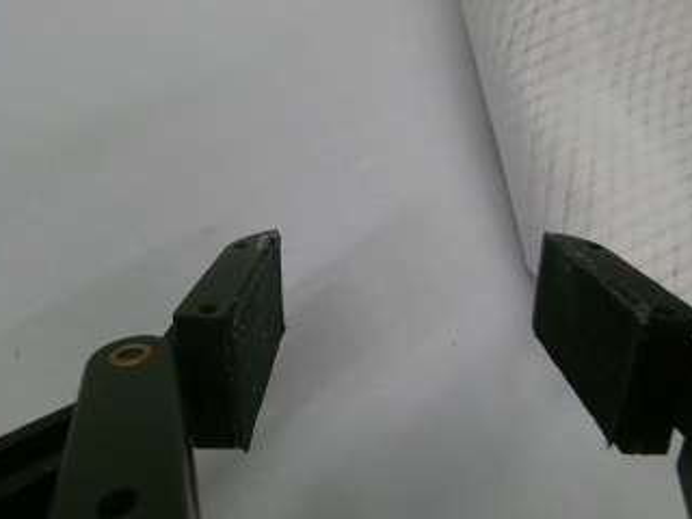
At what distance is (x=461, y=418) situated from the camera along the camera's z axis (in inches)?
5.35

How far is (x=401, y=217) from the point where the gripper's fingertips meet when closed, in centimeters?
4.9

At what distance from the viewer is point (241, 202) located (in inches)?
5.81

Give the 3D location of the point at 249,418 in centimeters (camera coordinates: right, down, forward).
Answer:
(-1.6, 2.7, 8.0)

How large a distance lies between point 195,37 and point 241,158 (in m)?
0.05

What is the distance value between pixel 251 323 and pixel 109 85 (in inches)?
4.62

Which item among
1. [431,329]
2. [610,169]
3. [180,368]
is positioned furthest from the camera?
[610,169]

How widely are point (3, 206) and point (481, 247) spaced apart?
14.6 centimetres

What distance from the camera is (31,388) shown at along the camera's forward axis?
119 mm

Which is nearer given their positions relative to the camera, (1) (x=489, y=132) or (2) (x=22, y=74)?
(2) (x=22, y=74)

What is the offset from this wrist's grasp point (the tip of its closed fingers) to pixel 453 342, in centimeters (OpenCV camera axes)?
(1.9, 1.9, 3.2)

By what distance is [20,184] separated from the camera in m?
0.14

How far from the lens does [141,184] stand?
144 mm

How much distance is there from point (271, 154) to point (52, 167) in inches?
2.55

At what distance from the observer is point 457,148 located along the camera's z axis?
0.568 ft

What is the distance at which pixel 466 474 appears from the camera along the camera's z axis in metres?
0.13

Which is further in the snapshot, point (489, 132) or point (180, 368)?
point (489, 132)

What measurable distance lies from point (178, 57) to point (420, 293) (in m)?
0.12

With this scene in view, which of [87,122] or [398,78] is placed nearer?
[87,122]

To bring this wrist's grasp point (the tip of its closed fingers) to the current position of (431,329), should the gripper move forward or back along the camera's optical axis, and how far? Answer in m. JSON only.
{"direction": "forward", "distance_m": 0.032}

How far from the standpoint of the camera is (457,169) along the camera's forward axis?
0.17 meters

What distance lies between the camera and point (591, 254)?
88mm

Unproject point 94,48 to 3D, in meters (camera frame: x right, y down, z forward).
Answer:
(-0.085, -0.071, 0.160)

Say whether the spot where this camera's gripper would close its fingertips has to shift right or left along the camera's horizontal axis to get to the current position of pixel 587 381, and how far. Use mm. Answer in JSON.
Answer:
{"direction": "right", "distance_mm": 28}

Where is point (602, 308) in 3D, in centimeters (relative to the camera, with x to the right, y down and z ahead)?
(4.3, 0.8, 7.7)

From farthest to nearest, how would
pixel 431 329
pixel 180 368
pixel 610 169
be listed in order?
pixel 610 169 → pixel 431 329 → pixel 180 368

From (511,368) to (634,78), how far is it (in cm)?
15.1
